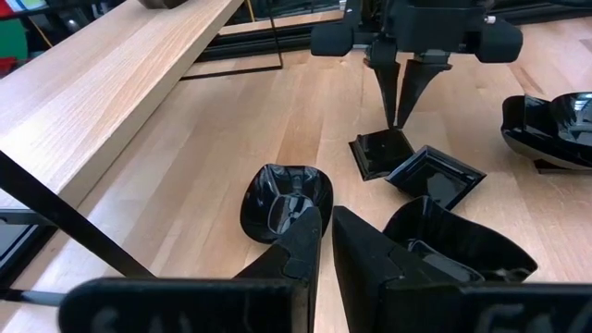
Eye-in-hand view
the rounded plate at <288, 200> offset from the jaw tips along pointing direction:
15 centimeters.
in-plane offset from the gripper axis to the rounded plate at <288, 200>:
2 centimeters to the left and 6 centimeters down.
